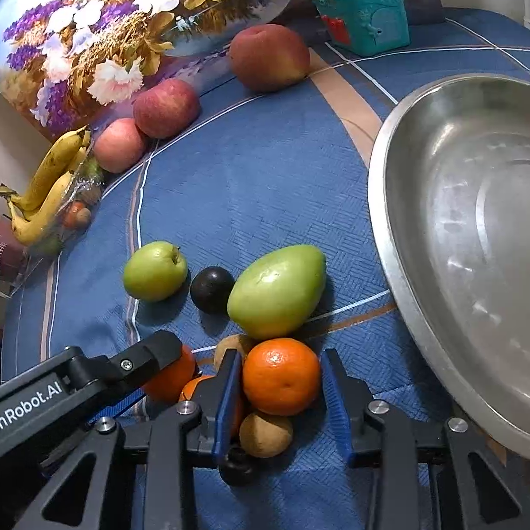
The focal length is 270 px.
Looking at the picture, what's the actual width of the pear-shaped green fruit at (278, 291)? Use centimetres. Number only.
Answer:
3.6
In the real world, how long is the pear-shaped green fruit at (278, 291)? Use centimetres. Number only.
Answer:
5.1
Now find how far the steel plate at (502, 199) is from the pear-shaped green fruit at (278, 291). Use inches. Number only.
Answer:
5.6
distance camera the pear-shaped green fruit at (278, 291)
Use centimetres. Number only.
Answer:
11.7
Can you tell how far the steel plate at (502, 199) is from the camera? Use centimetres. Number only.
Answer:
11.3
